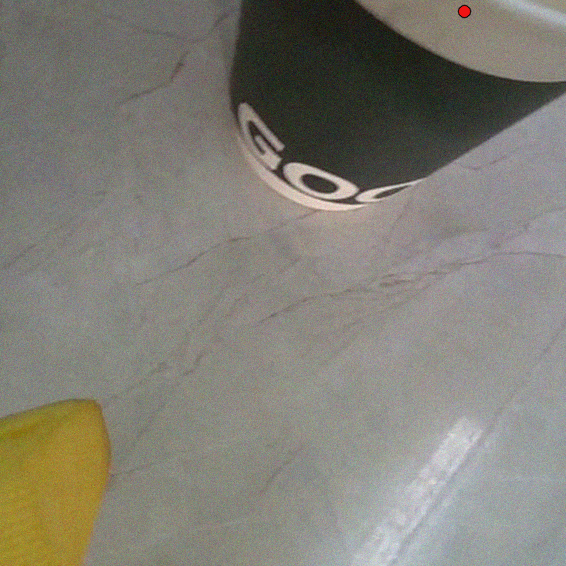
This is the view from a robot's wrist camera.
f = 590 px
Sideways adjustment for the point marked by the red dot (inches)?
Close to 0.7 inches to the right.
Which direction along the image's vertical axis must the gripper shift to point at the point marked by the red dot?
In the picture, up.
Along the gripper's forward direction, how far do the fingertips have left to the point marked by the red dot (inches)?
Around 0.6 inches forward.
